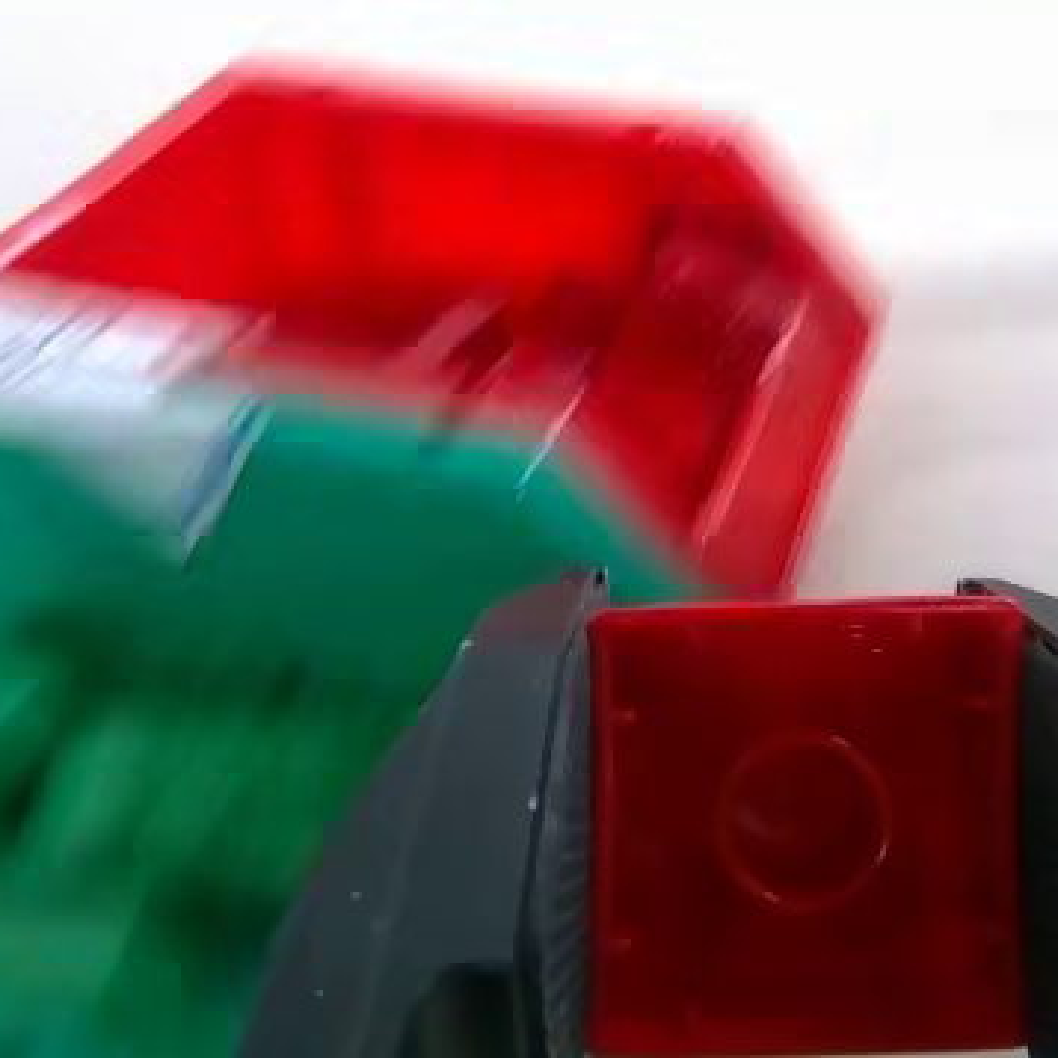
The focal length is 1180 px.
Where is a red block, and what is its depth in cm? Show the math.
Position in the image: (804, 819)
Edge pixels: (807, 603), (807, 1053)
Apparent size = 1053 − 603 = 450 px
Real size ≈ 3.2 cm
Distance from the camera = focal length × real size ÷ apparent size = 1180 × 3.2 ÷ 450 = 8.4 cm
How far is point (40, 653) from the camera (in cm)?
22.0
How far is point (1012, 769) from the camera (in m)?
0.082
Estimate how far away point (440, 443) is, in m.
0.194
